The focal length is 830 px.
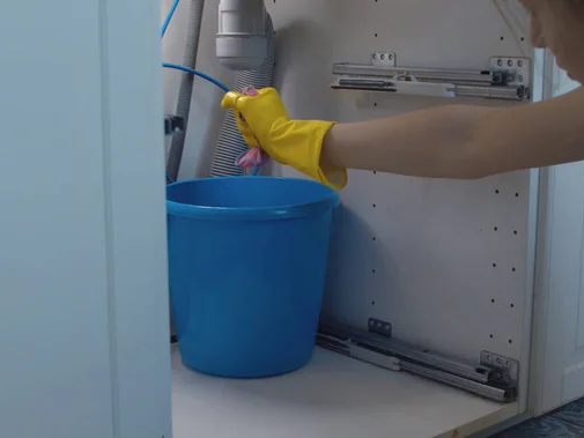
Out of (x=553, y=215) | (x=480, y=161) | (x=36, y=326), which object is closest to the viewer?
(x=36, y=326)

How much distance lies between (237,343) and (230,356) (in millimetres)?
30

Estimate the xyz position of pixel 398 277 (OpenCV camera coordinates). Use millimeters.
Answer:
(203, 112, 1579)

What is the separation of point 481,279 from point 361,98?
0.42 meters

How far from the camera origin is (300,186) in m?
1.64

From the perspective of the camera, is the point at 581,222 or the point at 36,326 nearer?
the point at 36,326

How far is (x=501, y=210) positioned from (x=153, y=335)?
2.36ft

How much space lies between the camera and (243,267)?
1448 millimetres

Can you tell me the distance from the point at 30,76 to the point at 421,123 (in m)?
0.58

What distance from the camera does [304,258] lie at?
149cm

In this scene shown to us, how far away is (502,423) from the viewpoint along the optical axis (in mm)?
1451

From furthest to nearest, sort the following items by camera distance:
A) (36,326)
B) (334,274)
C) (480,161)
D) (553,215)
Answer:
(334,274) > (553,215) > (480,161) > (36,326)

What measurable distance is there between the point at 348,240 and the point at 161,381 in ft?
2.68

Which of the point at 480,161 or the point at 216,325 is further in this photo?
the point at 216,325

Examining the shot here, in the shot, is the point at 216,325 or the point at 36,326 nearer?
the point at 36,326

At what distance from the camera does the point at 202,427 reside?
1.32 m

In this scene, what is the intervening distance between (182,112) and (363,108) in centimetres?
39

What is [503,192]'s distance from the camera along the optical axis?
1385mm

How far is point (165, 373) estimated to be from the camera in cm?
92

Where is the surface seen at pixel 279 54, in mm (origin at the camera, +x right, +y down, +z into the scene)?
(-27, -348, 1762)

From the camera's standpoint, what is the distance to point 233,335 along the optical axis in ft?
4.89

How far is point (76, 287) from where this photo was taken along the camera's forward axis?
32.7 inches

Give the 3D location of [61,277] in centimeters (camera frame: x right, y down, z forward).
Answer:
(-23, 6, 82)
